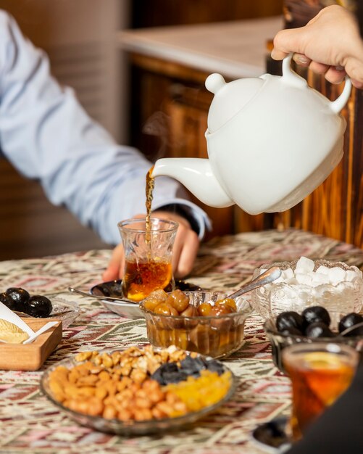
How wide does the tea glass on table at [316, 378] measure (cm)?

6.1 cm

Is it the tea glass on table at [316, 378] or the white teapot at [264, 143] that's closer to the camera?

the tea glass on table

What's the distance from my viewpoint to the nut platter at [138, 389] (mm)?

1210 mm

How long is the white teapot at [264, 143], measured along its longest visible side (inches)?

9.0 in

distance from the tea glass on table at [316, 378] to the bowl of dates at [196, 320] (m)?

0.227 m

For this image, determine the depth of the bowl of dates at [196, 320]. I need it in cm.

133.6 cm

